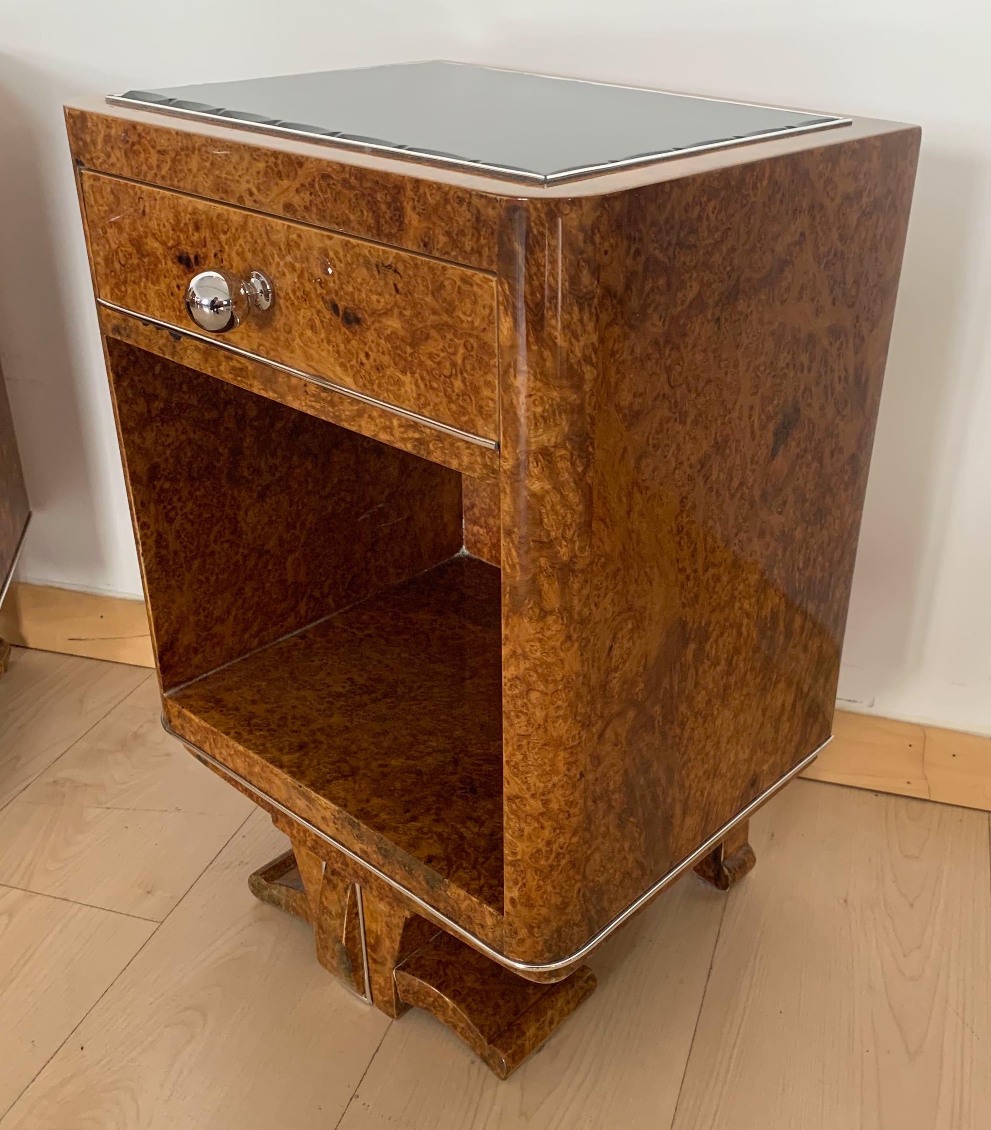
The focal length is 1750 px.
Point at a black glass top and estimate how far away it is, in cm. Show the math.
Position in the image: (485, 119)
Endpoints: (113, 102), (841, 124)
Apparent span = √((841 − 113)² + (124 − 102)²) = 728 px
Physical span ≈ 46.9 cm
Depth = focal length × physical span ÷ apparent span = 1750 × 46.9 ÷ 728 = 112.7 cm
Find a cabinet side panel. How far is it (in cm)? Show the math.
Position in the image: (688, 509)
Endpoints: (570, 949), (779, 158)
Apparent span = √((779 − 570)² + (949 − 158)²) = 818 px
Physical span ≈ 51.4 cm
Depth = focal length × physical span ÷ apparent span = 1750 × 51.4 ÷ 818 = 110.0 cm
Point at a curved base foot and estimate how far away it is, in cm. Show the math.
Position in the image: (414, 958)
Endpoints: (258, 870), (546, 1036)
Apparent span = √((546 − 258)² + (1036 − 870)²) = 332 px
Physical span ≈ 25.1 cm
Depth = focal length × physical span ÷ apparent span = 1750 × 25.1 ÷ 332 = 132.3 cm
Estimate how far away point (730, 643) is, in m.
1.187
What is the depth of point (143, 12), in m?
1.559
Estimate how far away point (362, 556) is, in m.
1.517
